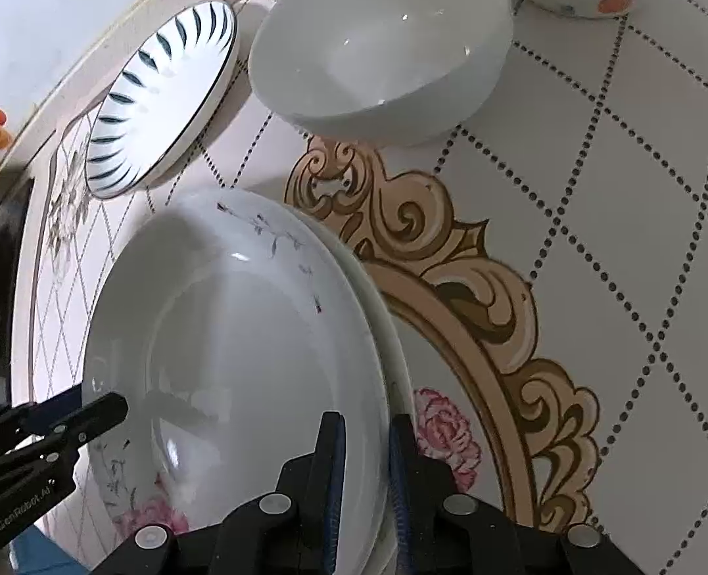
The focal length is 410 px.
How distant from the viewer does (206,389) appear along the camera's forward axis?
0.20 meters

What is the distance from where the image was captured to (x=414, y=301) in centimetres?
17.2

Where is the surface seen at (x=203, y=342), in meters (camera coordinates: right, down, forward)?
(-0.078, 0.027, 0.197)

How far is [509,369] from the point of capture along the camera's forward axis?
15.0cm

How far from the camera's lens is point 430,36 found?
0.597 feet

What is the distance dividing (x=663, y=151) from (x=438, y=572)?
0.594 feet

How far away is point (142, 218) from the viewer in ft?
0.91

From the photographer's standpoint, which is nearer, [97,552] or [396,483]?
[396,483]

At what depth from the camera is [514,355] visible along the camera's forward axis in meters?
0.15

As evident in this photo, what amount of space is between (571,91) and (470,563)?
19.1cm

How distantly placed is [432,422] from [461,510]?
0.09 m

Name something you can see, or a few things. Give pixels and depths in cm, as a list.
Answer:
- round table (661, 242): 12.9 cm

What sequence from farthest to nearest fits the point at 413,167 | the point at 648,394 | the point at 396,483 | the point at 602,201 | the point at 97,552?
the point at 97,552, the point at 413,167, the point at 602,201, the point at 648,394, the point at 396,483

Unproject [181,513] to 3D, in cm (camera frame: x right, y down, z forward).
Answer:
(-10.0, 12.6, 18.9)

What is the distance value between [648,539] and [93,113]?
0.60m

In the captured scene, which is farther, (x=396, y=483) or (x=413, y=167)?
(x=413, y=167)

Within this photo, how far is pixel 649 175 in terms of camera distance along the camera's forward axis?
0.441 ft

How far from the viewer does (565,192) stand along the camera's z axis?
0.15 m
